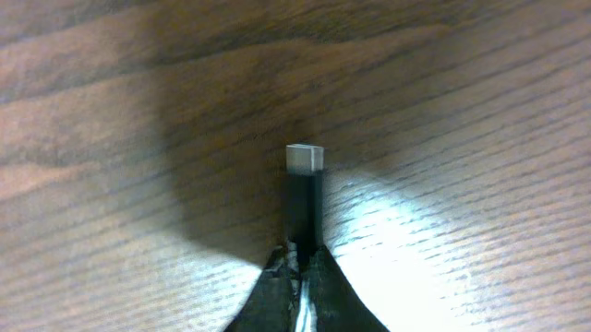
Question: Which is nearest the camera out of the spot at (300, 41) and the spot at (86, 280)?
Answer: spot at (300, 41)

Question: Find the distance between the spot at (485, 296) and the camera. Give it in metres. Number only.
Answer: 0.102

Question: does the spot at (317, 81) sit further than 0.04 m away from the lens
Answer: Yep.

